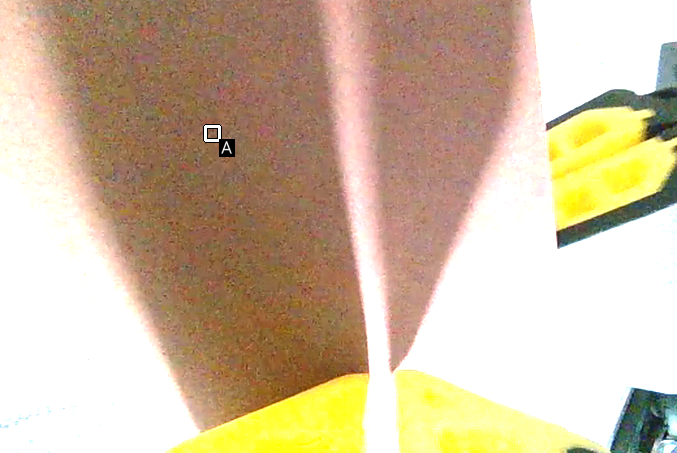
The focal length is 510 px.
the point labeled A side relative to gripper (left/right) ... left
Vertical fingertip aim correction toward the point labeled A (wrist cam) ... up
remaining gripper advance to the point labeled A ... 15mm
